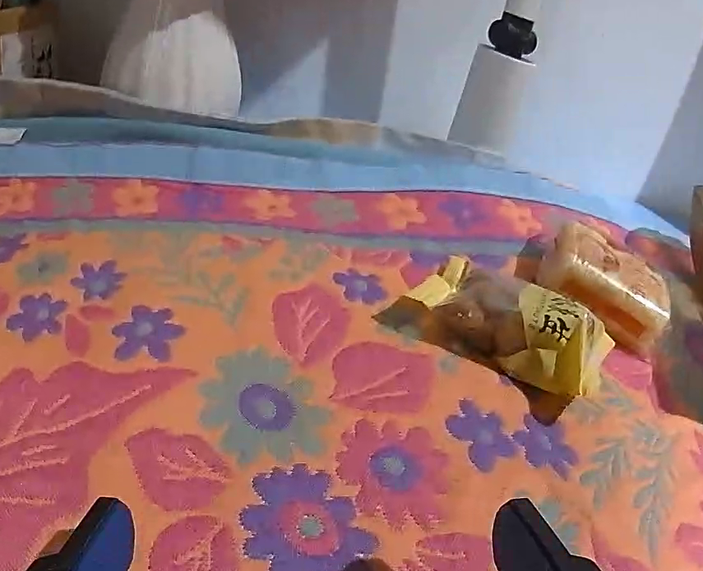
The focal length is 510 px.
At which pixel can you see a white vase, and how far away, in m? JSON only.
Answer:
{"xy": [175, 34], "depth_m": 0.258}

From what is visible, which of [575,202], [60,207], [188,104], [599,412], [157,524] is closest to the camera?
[157,524]

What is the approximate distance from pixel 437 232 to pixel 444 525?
0.176 meters

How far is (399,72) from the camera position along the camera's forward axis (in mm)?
392

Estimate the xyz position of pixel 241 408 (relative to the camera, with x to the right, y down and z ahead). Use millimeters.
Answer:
(-37, 42, 166)

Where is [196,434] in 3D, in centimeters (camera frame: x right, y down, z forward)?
(-5.0, 4.8, 15.4)

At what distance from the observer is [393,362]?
7.95 inches

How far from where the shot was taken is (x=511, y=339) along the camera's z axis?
207 millimetres

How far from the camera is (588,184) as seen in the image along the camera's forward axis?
0.492 metres

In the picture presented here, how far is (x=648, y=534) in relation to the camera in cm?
15.5

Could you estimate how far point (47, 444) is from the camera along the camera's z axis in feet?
0.442

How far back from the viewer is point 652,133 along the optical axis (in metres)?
0.461

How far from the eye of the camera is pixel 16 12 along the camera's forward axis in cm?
22.7

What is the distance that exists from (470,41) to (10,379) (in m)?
0.399

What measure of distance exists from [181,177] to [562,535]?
258 millimetres

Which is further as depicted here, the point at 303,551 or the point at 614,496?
the point at 614,496

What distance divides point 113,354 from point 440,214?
0.652ft

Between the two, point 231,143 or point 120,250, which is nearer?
point 120,250
